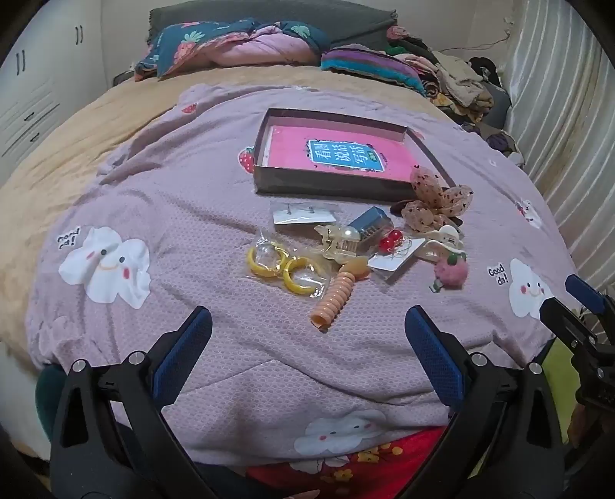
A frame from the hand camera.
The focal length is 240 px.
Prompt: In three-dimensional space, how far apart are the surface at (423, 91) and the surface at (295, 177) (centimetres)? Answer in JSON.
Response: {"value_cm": 132.9}

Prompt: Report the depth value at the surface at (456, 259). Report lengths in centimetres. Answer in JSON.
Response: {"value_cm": 22.5}

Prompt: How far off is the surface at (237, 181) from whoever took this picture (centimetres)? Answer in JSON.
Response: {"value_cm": 30.8}

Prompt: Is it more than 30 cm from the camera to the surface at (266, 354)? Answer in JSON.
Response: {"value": false}

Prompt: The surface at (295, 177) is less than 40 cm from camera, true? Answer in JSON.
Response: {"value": true}

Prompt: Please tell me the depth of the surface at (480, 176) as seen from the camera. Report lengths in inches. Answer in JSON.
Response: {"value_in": 17.1}

